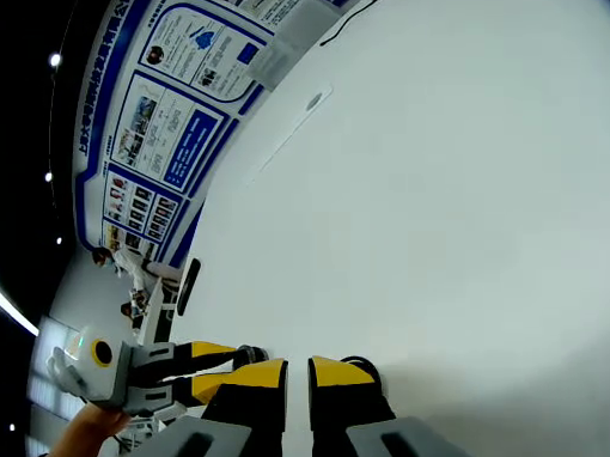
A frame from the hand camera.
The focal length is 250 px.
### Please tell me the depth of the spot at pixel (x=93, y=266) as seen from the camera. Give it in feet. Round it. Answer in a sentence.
The camera sees the spot at pixel (x=93, y=266) at a depth of 10 feet.

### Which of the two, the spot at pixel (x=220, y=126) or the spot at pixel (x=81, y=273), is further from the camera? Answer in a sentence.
Of the spot at pixel (x=220, y=126) and the spot at pixel (x=81, y=273), the one with the larger depth is the spot at pixel (x=81, y=273).

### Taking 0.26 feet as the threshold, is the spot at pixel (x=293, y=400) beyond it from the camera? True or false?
true

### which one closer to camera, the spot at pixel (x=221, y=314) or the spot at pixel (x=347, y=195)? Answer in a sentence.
Between the spot at pixel (x=221, y=314) and the spot at pixel (x=347, y=195), the lens is nearest to the spot at pixel (x=347, y=195).

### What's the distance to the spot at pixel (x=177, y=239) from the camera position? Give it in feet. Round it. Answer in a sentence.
Seen from the camera, the spot at pixel (x=177, y=239) lies at a depth of 10 feet.

